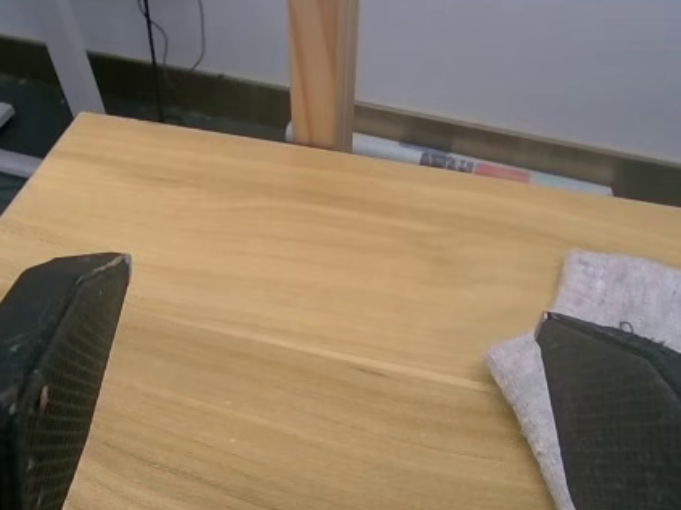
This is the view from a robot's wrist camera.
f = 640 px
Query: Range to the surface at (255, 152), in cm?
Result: 36.3 centimeters
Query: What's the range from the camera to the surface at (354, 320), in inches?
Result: 10.7 inches
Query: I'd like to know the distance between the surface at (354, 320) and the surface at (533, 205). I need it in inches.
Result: 4.1 inches
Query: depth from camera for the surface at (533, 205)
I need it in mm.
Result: 304 millimeters
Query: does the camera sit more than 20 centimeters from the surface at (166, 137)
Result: yes
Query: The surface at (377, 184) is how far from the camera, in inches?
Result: 13.1 inches
